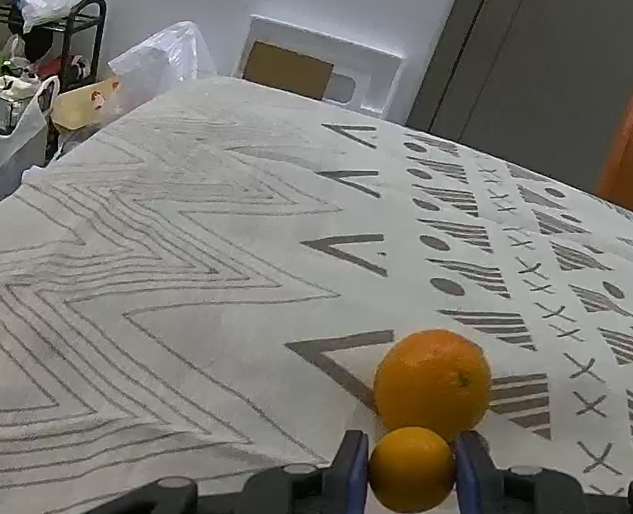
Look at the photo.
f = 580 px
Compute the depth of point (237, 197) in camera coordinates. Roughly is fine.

Approximately 12 in.

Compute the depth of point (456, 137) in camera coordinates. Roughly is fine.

Approximately 67 in.

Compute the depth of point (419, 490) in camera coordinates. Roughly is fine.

Approximately 5 in.

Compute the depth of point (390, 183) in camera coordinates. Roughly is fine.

Approximately 15 in.

